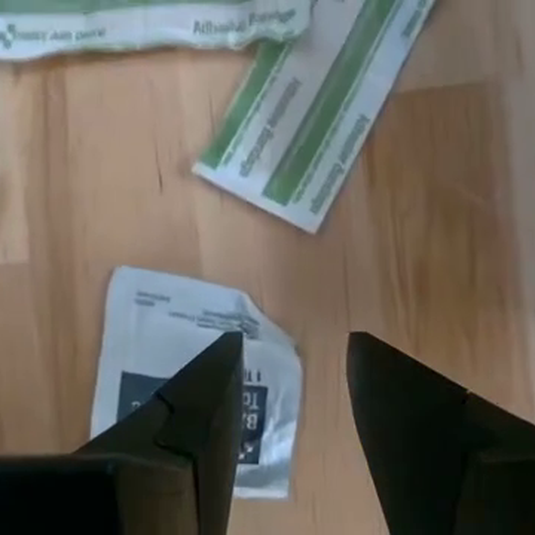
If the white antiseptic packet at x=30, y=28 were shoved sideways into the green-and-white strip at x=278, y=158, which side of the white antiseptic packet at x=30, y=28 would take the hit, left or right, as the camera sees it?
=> right
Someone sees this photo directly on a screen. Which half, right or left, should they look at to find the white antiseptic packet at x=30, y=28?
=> left
